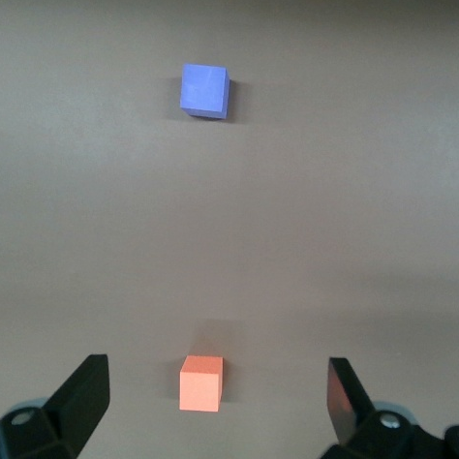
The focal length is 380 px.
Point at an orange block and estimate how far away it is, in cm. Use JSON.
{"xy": [201, 371], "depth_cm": 58.3}
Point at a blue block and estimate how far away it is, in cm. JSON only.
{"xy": [203, 98], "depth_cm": 52.2}
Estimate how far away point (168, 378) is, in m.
0.638
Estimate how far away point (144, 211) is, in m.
0.601
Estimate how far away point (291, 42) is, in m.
0.559
